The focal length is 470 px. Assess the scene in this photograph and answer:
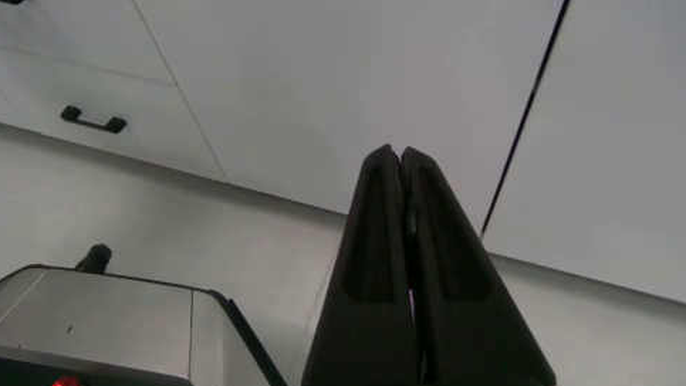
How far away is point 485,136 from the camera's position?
405mm

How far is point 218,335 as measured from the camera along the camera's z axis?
492 mm

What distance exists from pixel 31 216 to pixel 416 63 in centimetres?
74.3

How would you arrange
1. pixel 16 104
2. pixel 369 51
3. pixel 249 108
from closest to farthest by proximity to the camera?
pixel 369 51
pixel 249 108
pixel 16 104

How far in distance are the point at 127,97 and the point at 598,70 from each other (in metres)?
0.519

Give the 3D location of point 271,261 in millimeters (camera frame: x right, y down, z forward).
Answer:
(-106, 103, 714)

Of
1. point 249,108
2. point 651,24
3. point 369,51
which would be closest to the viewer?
point 651,24

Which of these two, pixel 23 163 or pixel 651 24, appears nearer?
pixel 651 24

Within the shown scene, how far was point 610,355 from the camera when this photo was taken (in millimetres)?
592

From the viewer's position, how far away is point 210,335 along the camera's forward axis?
0.491m

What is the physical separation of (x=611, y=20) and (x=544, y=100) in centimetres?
8.0

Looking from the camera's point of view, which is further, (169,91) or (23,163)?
(23,163)

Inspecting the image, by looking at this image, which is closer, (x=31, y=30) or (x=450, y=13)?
(x=450, y=13)

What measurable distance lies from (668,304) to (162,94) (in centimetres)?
71.1

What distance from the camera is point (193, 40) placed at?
44.4 centimetres

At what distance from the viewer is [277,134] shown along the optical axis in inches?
20.44

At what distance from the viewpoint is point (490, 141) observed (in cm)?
40.7

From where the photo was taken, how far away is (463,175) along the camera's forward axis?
46.0cm

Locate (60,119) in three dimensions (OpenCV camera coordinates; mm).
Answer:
(-419, -110, 707)

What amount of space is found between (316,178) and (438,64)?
0.816 ft

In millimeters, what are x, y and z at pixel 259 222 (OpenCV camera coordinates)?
(-131, 45, 749)

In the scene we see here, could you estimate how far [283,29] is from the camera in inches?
15.28

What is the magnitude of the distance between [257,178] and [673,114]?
0.466 meters
